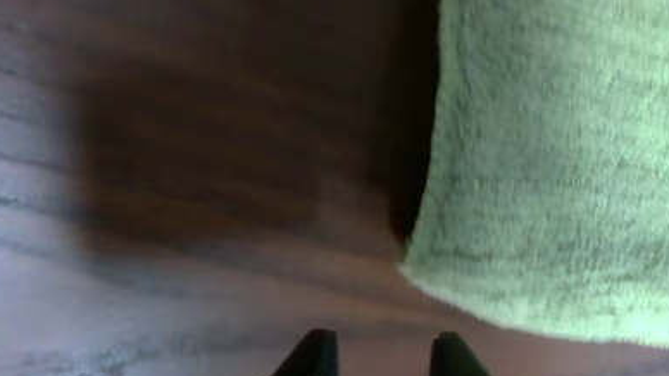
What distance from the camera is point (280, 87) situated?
0.355 ft

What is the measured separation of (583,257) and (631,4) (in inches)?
2.46

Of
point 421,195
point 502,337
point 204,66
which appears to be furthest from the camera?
point 502,337

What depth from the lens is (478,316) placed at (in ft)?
0.461

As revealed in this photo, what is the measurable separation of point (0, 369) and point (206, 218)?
0.148 feet

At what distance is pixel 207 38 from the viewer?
0.102 m

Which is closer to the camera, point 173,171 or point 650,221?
point 173,171

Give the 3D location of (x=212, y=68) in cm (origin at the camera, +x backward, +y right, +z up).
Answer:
(-10.3, -2.2, 2.2)

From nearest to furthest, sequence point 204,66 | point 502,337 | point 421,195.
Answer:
point 204,66 < point 421,195 < point 502,337

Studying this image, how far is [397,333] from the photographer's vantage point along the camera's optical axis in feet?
0.437

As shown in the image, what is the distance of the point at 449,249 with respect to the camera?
12.1 centimetres

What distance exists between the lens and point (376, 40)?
4.37 inches

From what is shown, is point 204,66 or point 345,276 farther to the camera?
point 345,276

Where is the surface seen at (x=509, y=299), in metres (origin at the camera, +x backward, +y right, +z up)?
(-0.130, 0.041, -0.026)

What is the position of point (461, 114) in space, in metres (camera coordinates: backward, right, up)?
(-0.116, 0.027, 0.015)

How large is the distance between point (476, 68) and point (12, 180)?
89mm

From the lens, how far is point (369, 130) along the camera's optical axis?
11.6cm

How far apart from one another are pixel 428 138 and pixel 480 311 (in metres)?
0.042

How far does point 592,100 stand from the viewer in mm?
128

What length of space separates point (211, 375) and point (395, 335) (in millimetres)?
42

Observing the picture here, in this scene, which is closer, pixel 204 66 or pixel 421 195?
pixel 204 66

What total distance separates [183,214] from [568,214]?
0.290ft

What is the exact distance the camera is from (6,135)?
0.097 m
